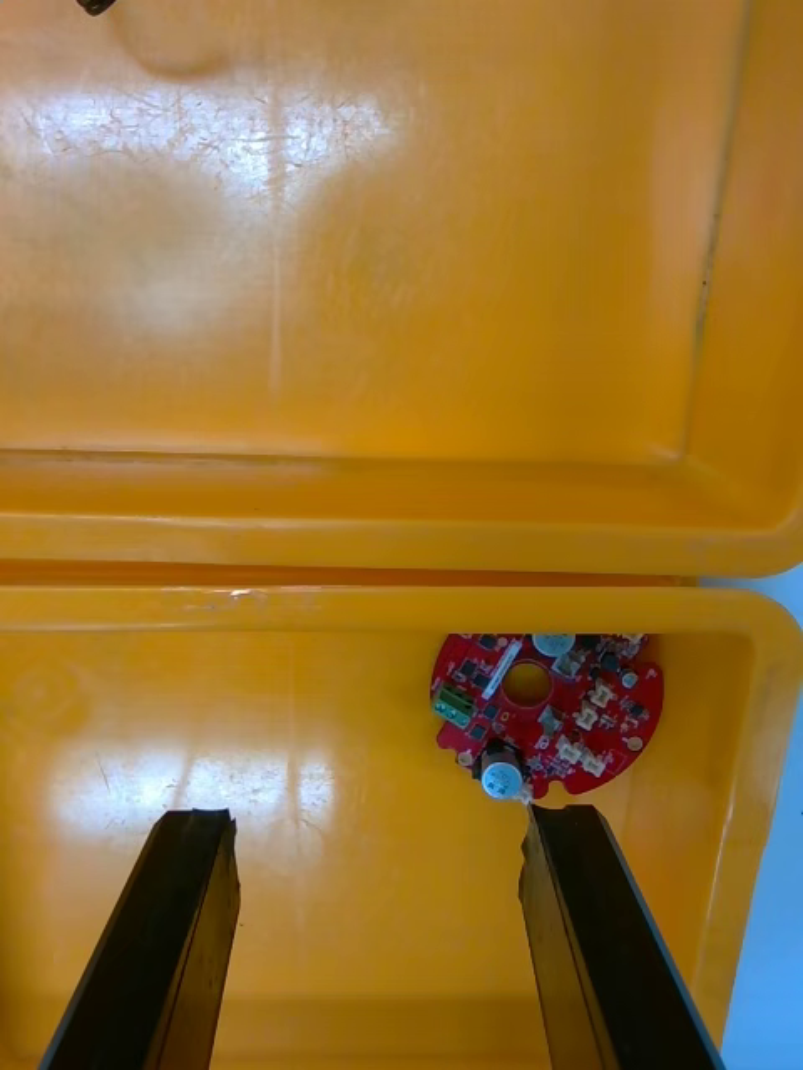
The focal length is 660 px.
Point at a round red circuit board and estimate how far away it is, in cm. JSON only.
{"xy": [593, 711], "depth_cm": 25.9}
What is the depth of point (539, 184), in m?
0.22
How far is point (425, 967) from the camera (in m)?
0.32
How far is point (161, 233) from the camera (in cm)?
22.5
